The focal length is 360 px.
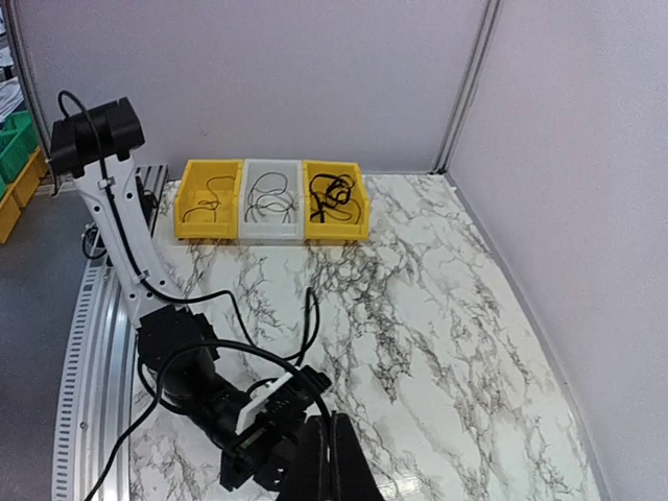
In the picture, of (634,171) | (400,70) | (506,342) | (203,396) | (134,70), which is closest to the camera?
(203,396)

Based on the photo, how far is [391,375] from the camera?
523 millimetres

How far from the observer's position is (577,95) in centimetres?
47.7

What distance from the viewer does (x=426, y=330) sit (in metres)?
0.584

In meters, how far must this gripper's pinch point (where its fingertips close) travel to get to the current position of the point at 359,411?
0.428

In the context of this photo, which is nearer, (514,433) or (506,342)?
(514,433)

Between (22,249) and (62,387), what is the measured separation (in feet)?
1.187

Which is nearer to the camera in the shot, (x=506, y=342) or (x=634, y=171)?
(x=634, y=171)

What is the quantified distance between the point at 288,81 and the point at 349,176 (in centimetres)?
25.0

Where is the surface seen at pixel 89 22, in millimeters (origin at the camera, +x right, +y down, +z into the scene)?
(-476, -453, 517)

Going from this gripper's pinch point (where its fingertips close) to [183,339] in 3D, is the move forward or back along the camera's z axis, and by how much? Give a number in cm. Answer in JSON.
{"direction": "forward", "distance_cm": 17.8}

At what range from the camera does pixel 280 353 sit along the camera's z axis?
0.529 meters

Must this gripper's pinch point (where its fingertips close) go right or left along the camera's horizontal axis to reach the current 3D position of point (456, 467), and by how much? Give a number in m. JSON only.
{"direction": "right", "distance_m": 0.187}

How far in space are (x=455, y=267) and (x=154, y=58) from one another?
75.5 cm

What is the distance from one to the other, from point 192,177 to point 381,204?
0.411 meters

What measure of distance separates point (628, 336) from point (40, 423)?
35.87 inches

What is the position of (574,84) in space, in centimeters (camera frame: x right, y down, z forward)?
(43.5, -28.6, 48.0)

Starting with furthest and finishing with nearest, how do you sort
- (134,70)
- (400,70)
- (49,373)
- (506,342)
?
1. (400,70)
2. (134,70)
3. (506,342)
4. (49,373)

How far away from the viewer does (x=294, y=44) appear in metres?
0.665

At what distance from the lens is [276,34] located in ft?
2.110

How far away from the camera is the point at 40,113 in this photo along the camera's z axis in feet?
1.994

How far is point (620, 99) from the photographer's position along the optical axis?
39.3cm

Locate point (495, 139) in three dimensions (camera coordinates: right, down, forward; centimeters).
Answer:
(38.4, -24.6, 73.0)

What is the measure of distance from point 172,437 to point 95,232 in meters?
0.461

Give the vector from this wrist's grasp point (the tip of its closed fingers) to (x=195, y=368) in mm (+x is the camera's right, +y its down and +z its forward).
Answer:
(-107, 47, 177)

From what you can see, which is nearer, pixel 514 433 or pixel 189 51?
pixel 514 433

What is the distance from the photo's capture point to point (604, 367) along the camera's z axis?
1.481 ft
